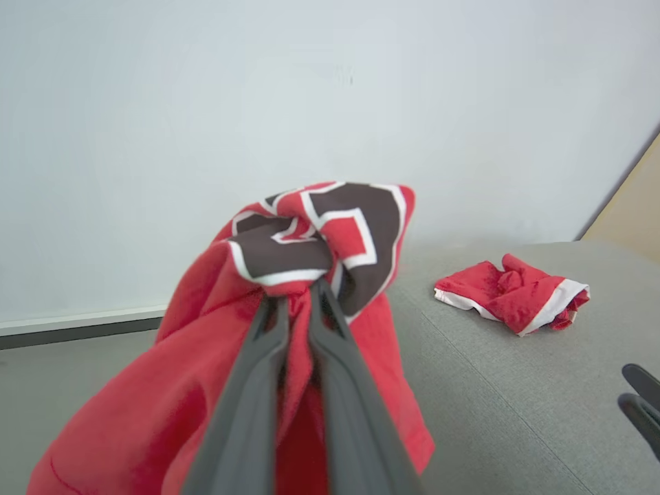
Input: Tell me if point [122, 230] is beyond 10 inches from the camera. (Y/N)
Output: Y.
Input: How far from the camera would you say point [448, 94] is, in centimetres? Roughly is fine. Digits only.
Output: 80
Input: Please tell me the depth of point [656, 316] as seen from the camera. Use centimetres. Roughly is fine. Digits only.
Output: 70
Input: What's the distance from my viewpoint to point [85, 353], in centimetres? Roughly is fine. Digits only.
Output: 63
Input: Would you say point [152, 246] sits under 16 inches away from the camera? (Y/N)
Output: N.
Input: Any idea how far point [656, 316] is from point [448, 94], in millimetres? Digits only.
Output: 619
